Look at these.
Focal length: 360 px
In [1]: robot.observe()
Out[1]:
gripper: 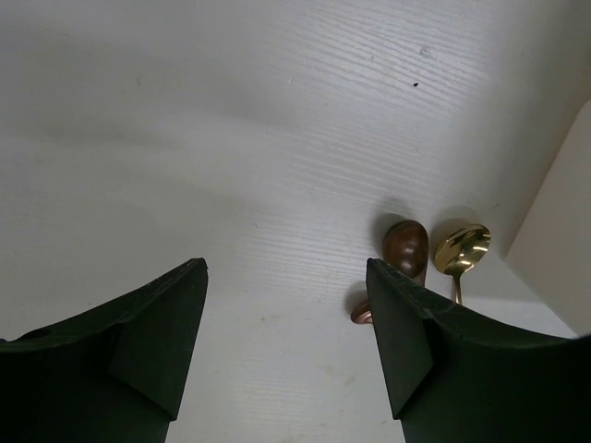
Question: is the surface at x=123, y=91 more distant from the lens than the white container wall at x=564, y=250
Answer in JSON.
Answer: {"value": false}

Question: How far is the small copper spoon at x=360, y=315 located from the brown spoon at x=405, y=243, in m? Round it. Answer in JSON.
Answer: {"value_m": 0.06}

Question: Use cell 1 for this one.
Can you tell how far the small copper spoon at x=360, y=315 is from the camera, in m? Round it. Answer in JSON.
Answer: {"value_m": 0.25}

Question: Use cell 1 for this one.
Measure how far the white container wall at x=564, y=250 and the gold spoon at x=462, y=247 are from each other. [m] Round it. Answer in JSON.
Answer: {"value_m": 0.06}

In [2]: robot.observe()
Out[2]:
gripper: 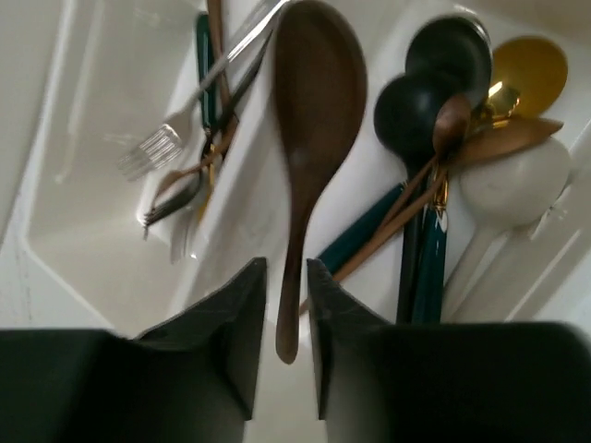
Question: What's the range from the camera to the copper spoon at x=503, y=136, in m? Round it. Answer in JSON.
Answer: {"value_m": 0.16}

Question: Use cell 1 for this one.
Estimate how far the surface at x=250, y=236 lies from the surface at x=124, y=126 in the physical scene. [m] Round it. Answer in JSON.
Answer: {"value_m": 0.09}

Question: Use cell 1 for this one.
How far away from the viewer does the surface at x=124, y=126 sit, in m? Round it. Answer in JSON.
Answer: {"value_m": 0.19}

